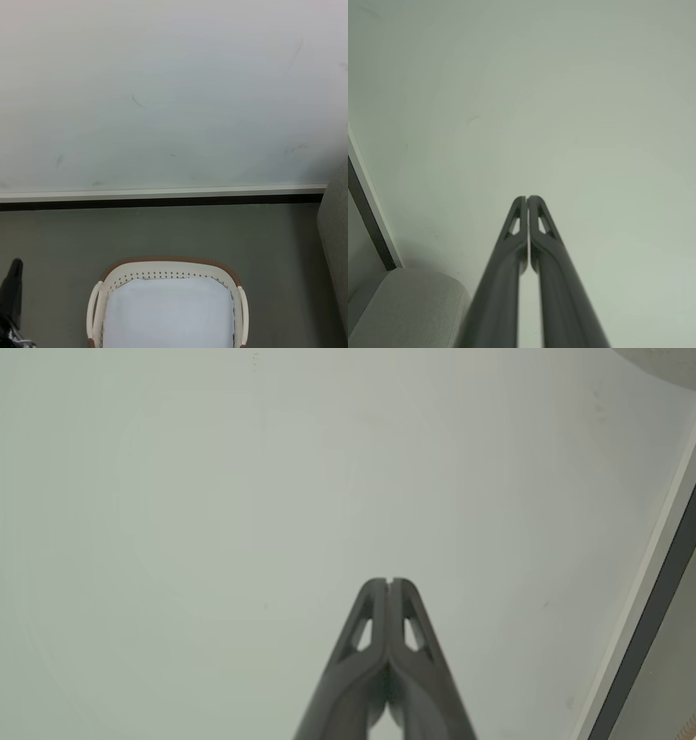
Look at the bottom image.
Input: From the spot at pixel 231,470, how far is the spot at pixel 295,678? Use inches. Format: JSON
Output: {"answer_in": 13.4}
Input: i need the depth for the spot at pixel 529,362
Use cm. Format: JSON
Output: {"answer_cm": 50.1}
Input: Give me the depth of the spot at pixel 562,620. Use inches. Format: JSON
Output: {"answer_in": 25.6}
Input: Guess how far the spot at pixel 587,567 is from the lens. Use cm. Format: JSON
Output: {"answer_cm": 61.1}
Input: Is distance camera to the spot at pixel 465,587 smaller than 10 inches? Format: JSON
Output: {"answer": false}
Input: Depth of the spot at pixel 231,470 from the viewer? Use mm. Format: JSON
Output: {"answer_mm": 568}
